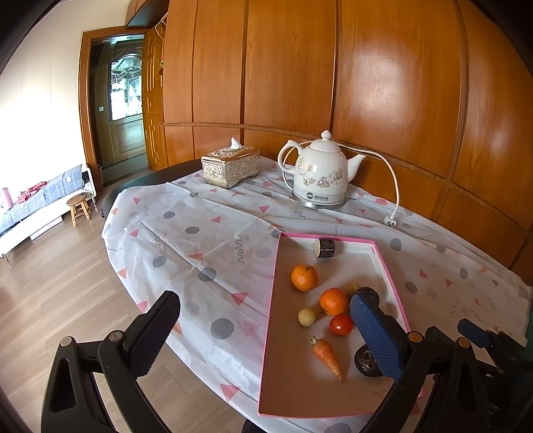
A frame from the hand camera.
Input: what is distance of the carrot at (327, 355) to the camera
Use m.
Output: 0.194 m
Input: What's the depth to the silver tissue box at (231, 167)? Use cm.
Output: 57.6 cm
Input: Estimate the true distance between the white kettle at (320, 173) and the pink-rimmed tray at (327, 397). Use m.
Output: 0.447 m
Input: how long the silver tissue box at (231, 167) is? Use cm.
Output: 20.0 cm
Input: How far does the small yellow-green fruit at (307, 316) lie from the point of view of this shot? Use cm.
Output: 23.3 cm
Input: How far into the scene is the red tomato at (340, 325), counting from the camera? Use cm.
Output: 22.1 cm
